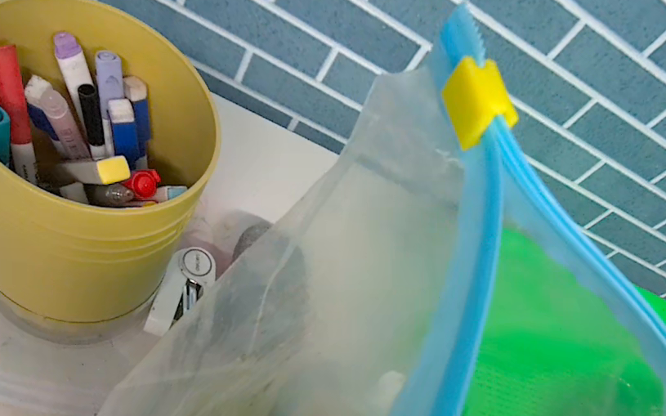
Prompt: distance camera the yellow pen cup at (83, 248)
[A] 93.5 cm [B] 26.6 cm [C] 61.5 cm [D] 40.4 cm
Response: [B] 26.6 cm

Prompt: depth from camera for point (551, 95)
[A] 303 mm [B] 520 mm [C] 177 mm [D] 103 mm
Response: [B] 520 mm

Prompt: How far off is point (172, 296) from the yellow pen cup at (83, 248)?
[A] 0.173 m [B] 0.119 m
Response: [B] 0.119 m

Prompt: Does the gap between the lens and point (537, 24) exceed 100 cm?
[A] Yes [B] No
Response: [B] No

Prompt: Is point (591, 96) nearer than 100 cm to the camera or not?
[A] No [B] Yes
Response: [B] Yes

